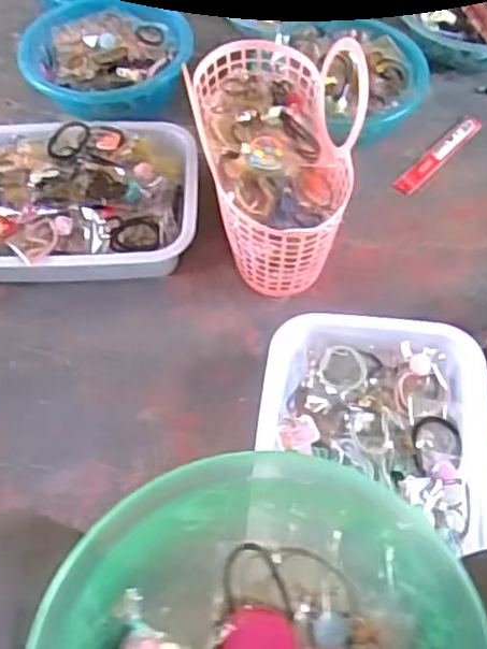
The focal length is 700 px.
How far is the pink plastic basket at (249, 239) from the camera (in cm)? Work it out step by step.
Endpoints: (275, 42), (275, 297)
Actual size ≈ 28.3 cm
Size in pixels = 297 - 42 = 255 px
Depth = focal length · actual size / size in pixels = 700 · 28.3 / 255 = 77.7 cm
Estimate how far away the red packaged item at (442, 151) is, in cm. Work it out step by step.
Endpoints: (399, 192), (476, 118)
Actual size ≈ 14.1 cm
Size in pixels = √((476 - 399)² + (192 - 118)²) = 107 px
Depth = focal length · actual size / size in pixels = 700 · 14.1 / 107 = 92.2 cm
